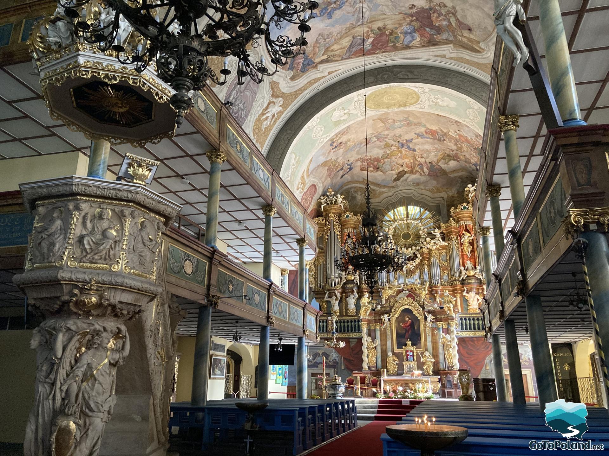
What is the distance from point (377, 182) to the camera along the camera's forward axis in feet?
83.6

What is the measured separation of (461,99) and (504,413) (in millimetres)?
13151

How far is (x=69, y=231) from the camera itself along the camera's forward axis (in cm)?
434

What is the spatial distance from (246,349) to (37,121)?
1557 cm

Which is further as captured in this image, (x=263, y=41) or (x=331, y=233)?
(x=331, y=233)

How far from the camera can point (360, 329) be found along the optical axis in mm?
21922

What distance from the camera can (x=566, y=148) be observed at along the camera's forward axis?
4.73 m

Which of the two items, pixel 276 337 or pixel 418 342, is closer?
pixel 276 337

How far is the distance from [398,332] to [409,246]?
15.3ft

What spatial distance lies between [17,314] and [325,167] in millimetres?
14610

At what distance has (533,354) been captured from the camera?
7.28 m

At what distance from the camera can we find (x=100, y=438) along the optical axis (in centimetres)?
433

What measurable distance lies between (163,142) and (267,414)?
6435 mm

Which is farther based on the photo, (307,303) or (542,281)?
(307,303)

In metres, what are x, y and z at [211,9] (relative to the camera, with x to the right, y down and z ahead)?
(-2.27, -5.33, 10.99)

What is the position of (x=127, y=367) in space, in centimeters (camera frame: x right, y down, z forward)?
(-215, 171, 549)

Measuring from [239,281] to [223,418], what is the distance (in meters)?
3.45

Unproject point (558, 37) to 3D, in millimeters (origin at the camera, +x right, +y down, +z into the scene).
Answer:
(3129, -2355, 5547)

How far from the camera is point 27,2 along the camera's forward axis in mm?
8047

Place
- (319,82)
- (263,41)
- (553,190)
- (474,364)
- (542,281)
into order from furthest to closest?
1. (474,364)
2. (319,82)
3. (263,41)
4. (542,281)
5. (553,190)

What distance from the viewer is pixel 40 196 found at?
4.53 meters

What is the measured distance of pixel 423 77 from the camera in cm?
1692

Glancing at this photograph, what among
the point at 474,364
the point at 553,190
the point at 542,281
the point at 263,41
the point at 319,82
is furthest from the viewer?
the point at 474,364
